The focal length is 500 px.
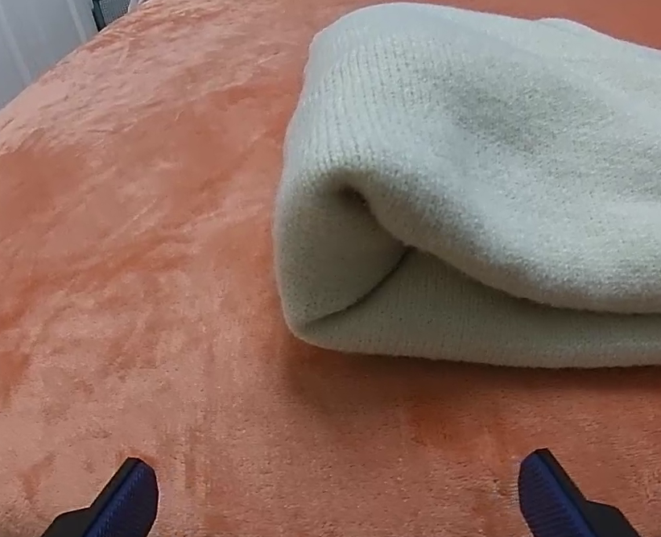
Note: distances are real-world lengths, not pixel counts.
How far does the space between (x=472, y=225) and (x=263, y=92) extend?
0.935 feet

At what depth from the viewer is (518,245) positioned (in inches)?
5.20

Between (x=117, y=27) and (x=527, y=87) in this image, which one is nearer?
(x=527, y=87)

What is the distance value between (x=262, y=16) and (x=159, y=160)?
386 millimetres

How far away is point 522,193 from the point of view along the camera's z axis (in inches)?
5.84

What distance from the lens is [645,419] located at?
0.457ft

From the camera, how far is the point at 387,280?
0.510ft

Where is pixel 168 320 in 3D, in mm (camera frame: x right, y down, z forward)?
(-66, 20, 193)

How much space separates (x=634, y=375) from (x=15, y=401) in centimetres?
24.3

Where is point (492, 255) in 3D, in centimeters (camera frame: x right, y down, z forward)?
(4.3, -0.4, 12.8)

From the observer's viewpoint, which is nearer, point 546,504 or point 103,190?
point 546,504

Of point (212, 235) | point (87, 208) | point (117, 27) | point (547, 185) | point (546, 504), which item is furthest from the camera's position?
point (117, 27)

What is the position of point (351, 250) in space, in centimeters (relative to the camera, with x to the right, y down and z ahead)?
(0.6, -0.5, 13.7)

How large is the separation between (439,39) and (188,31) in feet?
1.740

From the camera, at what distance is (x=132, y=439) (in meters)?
0.157

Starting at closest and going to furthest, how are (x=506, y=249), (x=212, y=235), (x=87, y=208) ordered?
1. (x=506, y=249)
2. (x=212, y=235)
3. (x=87, y=208)

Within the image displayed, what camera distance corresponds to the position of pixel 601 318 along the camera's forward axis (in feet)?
0.464

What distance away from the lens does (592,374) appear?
0.503ft

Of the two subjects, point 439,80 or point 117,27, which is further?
point 117,27

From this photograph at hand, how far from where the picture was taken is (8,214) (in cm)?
28.6

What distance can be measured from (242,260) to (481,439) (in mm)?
125

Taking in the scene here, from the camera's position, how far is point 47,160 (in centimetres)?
34.2
